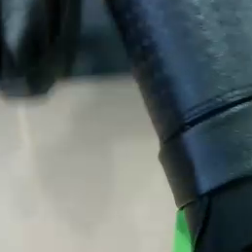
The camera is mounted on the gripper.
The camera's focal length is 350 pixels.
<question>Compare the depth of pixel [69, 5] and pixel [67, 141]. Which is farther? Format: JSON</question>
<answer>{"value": "pixel [67, 141]"}</answer>
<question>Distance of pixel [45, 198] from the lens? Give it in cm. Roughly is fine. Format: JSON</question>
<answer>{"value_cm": 38}</answer>
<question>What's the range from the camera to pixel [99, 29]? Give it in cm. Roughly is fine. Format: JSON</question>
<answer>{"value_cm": 29}</answer>
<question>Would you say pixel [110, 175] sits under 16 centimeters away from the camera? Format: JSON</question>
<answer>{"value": false}</answer>
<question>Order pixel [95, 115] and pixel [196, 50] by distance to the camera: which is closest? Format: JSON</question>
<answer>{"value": "pixel [196, 50]"}</answer>
